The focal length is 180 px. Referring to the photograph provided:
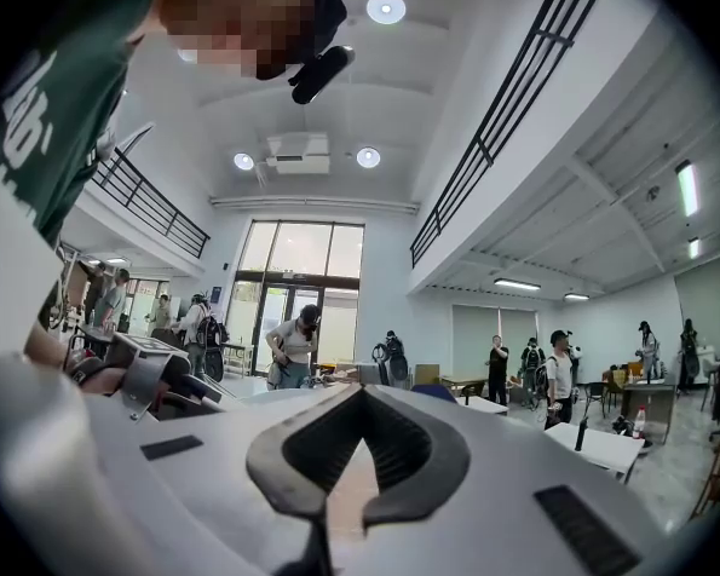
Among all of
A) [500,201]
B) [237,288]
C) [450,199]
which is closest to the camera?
[500,201]

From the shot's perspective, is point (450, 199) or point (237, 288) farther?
point (237, 288)

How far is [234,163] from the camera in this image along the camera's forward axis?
157.83 inches

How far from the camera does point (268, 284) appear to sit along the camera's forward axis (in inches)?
172.43

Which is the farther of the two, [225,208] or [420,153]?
[225,208]

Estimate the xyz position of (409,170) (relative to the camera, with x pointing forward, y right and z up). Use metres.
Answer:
(4.051, 1.213, 2.954)

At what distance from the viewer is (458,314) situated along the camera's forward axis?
13.400 ft

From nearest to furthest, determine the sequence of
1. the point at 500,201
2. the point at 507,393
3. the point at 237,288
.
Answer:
1. the point at 500,201
2. the point at 507,393
3. the point at 237,288

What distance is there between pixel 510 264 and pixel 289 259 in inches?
187.09

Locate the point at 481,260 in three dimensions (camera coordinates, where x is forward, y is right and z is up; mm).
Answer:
(2419, 1801, 418)

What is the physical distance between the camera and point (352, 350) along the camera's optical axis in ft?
13.198

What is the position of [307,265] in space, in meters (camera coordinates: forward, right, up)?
(4.553, -1.319, 0.568)

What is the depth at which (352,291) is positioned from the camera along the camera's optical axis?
4412mm

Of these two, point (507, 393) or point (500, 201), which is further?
point (507, 393)

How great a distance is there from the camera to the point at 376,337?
12.724ft

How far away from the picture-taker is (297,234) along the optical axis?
4.808 m

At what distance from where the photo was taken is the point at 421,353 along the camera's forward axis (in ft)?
12.313

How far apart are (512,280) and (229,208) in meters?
7.132

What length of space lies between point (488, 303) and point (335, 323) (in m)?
3.902

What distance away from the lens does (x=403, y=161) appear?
3.862 m

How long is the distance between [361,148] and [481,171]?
305.2 centimetres

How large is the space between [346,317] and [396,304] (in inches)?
46.93

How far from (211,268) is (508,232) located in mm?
6283
